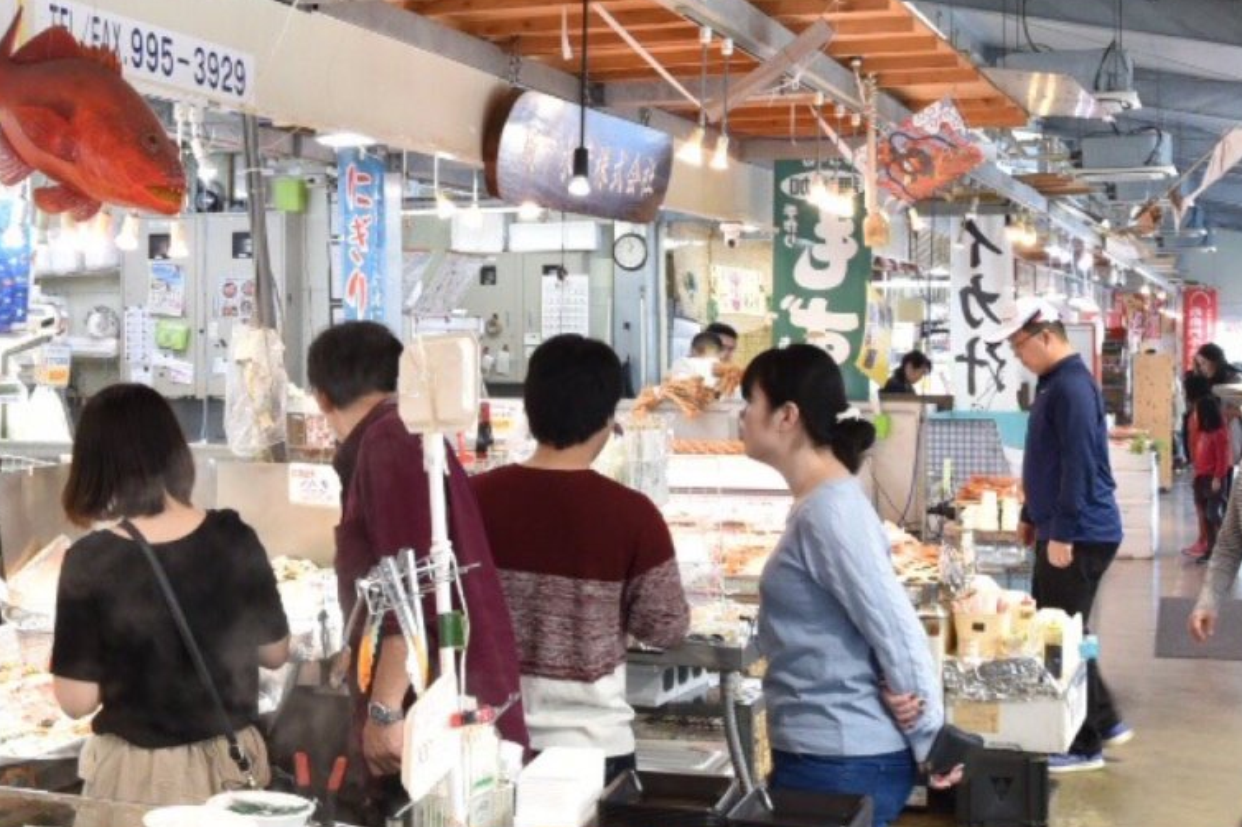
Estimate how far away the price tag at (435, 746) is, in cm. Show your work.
Edge pixels: (438, 676), (420, 801)
Actual size ≈ 22.8 cm
Size in pixels = √((438 − 420)² + (801 − 676)²) = 126 px
Focal length ≈ 1890 px
Distance = focal length × actual size / size in pixels = 1890 × 22.8 / 126 = 342.0 cm
